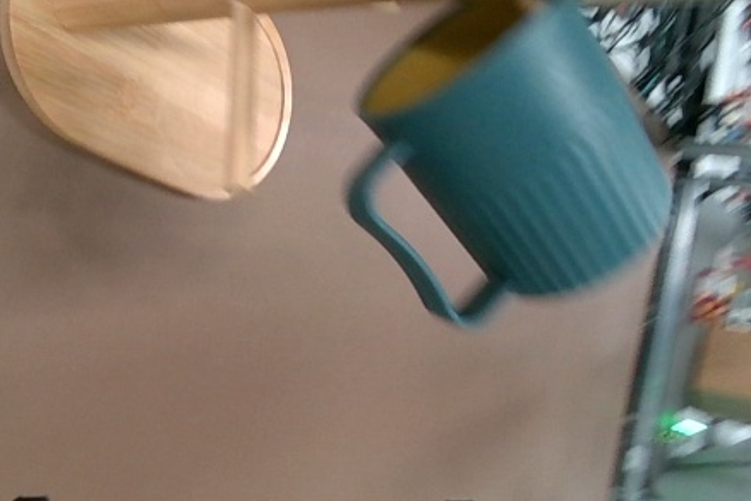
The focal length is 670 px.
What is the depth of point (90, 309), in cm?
39.0
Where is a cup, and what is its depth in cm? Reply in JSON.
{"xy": [504, 115], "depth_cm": 20.1}
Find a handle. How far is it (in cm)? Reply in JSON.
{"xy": [479, 306], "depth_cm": 25.1}
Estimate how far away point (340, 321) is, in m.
0.605
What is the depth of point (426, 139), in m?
0.214
